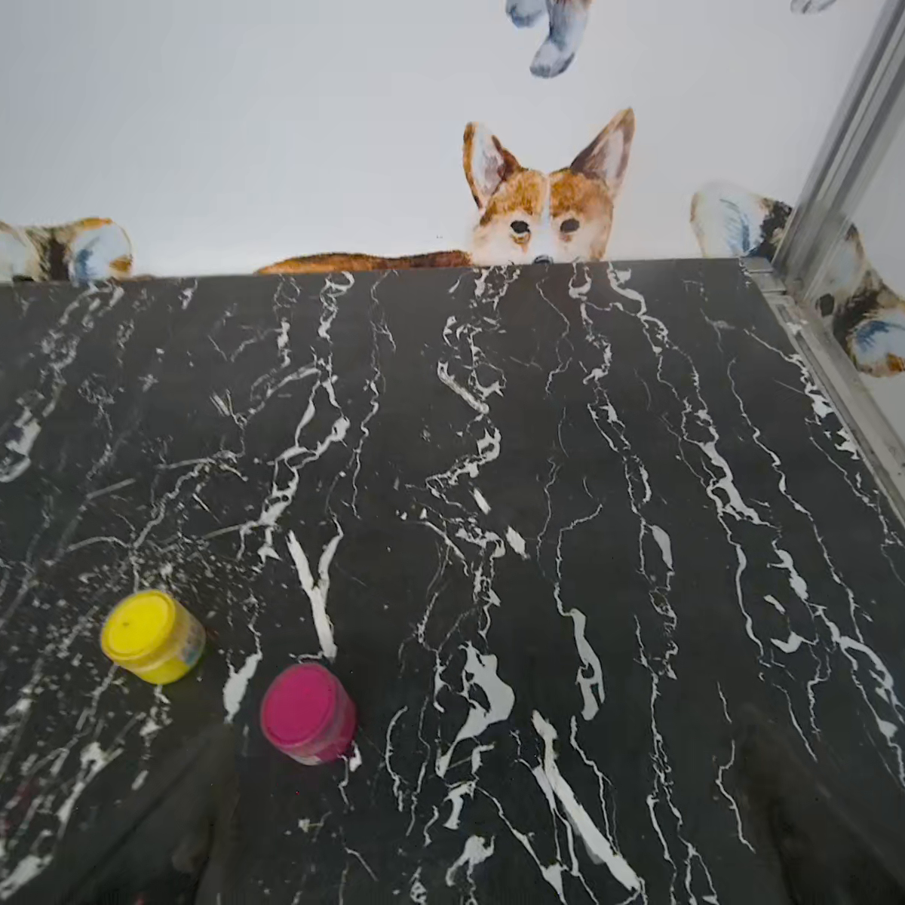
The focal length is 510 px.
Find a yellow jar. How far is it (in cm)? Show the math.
Pixel: (152, 636)
Edge pixels: (114, 608), (192, 666)
Span in the image = √((192 − 114)² + (666 − 608)²) = 97 px
Real span ≈ 4.5 cm
Depth = focal length × real span / span in the image = 510 × 4.5 / 97 = 23.7 cm
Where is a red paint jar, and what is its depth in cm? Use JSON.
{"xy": [308, 711], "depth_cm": 21.4}
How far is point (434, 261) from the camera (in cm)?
49.8
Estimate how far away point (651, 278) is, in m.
0.453
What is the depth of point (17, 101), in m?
0.398
